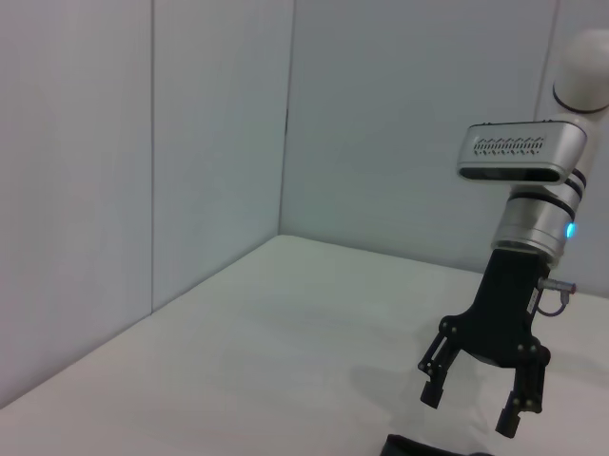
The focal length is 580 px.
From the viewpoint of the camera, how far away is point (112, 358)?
0.614 m

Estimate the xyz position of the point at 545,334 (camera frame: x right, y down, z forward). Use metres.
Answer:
(0.322, 0.136, 0.763)

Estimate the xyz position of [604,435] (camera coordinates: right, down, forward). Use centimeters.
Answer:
(29.5, 19.8, 56.3)

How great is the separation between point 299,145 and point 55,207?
528mm

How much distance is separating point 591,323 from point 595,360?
4.46 inches

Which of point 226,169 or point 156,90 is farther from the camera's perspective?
point 226,169

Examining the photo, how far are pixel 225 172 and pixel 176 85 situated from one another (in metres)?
0.176

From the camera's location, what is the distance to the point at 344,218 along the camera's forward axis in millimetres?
1007

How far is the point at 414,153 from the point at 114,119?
50.8 centimetres

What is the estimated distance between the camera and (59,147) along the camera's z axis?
1.719 ft

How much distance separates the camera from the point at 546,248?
1.612 ft

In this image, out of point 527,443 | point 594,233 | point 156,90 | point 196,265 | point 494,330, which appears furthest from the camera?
point 594,233

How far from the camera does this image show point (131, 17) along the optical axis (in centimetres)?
57.7

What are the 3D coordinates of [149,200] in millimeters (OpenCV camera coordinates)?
(-170, -34, 665)

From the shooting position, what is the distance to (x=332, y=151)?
3.212 feet

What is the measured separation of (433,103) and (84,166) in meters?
0.553

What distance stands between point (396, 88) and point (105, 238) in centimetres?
52.4

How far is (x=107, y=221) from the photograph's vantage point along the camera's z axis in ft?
1.982

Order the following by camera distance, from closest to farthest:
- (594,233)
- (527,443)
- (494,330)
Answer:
(494,330)
(527,443)
(594,233)

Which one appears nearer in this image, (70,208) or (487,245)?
(70,208)

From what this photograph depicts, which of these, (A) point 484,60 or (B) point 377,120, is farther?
(B) point 377,120

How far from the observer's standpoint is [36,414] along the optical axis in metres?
0.518

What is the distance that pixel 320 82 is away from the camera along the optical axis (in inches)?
37.57
